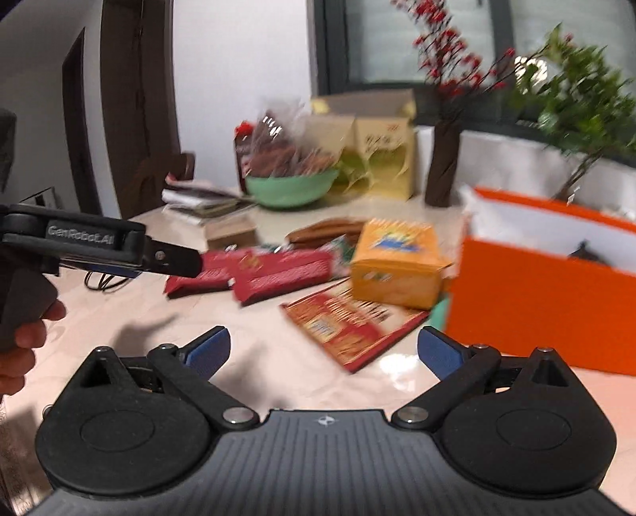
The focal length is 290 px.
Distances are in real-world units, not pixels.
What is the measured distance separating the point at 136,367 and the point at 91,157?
7.679ft

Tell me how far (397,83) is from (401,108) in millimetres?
105

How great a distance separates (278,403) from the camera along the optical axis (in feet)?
0.613

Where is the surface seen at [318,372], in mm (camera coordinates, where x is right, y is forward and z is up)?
(-5, 212, -87)

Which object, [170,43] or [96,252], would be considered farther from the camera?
[170,43]

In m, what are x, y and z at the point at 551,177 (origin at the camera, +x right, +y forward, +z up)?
(0.449, 0.449, 0.158)

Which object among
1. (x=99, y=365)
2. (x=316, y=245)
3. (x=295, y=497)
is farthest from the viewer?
(x=316, y=245)

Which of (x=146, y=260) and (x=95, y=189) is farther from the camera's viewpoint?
(x=95, y=189)

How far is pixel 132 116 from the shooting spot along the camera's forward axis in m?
1.418

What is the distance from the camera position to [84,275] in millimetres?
367

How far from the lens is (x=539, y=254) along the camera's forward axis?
0.521 feet

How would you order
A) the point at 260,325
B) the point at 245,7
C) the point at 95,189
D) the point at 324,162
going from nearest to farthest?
the point at 260,325, the point at 324,162, the point at 245,7, the point at 95,189

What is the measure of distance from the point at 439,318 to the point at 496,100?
0.520 m

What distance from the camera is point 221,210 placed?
54.5cm

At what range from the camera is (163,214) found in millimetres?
610

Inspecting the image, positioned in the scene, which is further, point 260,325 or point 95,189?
point 95,189

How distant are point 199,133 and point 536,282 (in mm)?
1046

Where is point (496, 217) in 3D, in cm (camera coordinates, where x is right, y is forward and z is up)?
(16.0, 24.4, 3.7)

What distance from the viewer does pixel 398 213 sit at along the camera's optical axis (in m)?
0.514

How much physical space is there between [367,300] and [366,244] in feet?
0.174

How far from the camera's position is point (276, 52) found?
63.8 centimetres

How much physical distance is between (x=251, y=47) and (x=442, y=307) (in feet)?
2.690

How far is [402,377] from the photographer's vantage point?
0.660 feet
